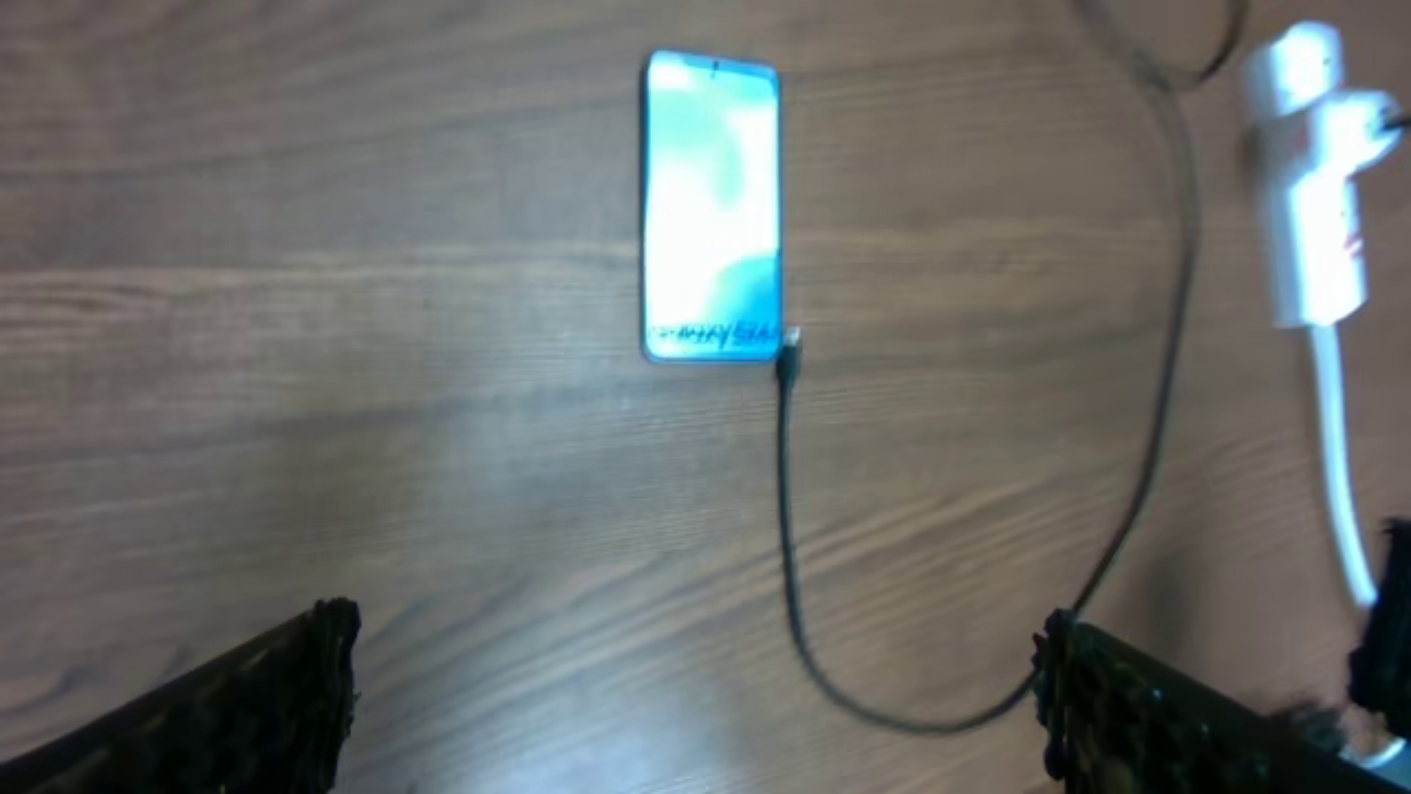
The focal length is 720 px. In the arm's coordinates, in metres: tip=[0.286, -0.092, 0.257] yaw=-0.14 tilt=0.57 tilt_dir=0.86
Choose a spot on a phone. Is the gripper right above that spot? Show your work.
Phone: at (713, 219)
Going straight down, the gripper lands at: (521, 474)
Gap right in the image ≈ 0.094 m
Gap up in the image ≈ 0.132 m
Image right, in the arm's axes = (cos(yaw), sin(yaw)) = (cos(-0.14), sin(-0.14)) = (0.990, -0.140)
Image up, in the arm's axes = (-sin(yaw), cos(yaw)) = (0.140, 0.990)
Move = gap right · image right + gap up · image up = 0.094 · (0.990, -0.140) + 0.132 · (0.140, 0.990) = (0.112, 0.118) m
Goal = tip + move = (0.286, -0.092) + (0.112, 0.118) = (0.398, 0.026) m
Length of the move = √(0.112² + 0.118²) = 0.163 m
Lined up (within 0.02 m)? 0.163 ≥ 0.02, so no
